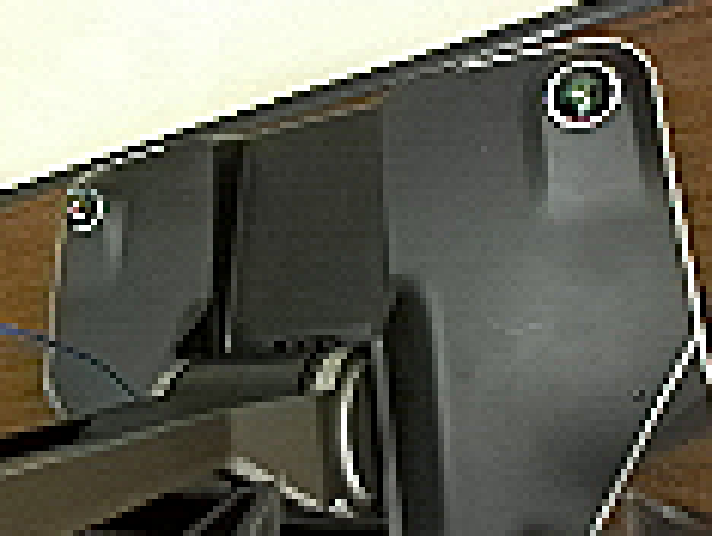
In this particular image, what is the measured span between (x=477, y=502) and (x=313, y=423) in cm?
15.3

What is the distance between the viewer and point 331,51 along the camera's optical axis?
0.77 m

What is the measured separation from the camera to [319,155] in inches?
22.79

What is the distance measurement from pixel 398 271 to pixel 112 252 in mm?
351

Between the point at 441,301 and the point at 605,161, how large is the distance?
6.62 inches

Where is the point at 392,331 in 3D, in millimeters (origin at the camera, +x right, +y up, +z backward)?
(31, -53, -453)

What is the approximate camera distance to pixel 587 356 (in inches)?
15.67

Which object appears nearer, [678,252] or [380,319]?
[678,252]

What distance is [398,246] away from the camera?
1.548 feet

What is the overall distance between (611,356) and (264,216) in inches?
14.41

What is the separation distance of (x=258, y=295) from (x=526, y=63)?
13.10 inches

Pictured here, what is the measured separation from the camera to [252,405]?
32.7 cm

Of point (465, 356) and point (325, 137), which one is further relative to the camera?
point (325, 137)

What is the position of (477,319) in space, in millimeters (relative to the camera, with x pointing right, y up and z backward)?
(97, -41, -432)

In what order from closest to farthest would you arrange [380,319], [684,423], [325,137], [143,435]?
[143,435] → [684,423] → [380,319] → [325,137]

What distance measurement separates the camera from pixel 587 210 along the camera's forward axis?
41.6 centimetres

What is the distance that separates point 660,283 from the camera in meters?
0.39

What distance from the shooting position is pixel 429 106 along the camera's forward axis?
484mm

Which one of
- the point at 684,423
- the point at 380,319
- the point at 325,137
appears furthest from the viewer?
the point at 325,137

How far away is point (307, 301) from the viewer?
0.54m

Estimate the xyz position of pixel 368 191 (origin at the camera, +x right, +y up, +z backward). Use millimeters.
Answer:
(13, 74, -537)

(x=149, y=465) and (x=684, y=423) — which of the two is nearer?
(x=149, y=465)

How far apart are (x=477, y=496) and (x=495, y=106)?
12.47 inches
